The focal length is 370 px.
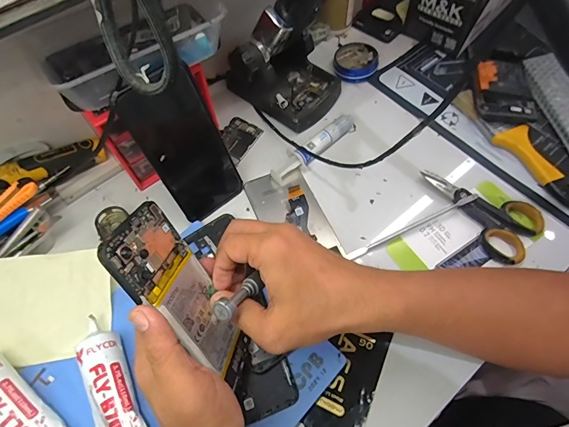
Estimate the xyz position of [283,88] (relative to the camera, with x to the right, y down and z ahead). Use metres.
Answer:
(-0.002, -0.176, 0.514)

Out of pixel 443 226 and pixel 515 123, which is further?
pixel 515 123

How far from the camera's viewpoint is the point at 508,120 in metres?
0.457

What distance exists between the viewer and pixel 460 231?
41.0 centimetres

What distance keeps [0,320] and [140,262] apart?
0.694 feet

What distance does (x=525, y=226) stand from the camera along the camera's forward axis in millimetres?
413

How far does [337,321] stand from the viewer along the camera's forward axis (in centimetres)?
26.3

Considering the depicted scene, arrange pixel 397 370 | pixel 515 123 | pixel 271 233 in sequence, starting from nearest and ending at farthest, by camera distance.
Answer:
pixel 271 233, pixel 397 370, pixel 515 123

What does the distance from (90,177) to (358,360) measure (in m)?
0.382

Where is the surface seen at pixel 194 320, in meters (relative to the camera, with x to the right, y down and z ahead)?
(-0.069, 0.082, 0.282)

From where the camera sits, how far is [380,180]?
0.446 m

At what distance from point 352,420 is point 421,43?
1.743 ft

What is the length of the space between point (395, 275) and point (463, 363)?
0.449 feet

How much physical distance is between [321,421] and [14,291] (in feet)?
1.046

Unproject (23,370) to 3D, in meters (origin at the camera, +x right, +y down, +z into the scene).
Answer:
(-0.244, 0.147, 0.344)

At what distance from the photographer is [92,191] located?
1.487 ft

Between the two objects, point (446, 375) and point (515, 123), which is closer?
point (446, 375)

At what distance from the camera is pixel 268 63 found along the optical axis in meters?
0.445

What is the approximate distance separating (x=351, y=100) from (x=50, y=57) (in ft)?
1.175

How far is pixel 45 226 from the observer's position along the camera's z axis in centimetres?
38.9

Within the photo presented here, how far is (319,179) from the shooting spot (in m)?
0.452

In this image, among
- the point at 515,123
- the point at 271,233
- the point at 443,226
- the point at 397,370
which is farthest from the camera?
the point at 515,123

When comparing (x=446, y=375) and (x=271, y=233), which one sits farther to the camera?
(x=446, y=375)
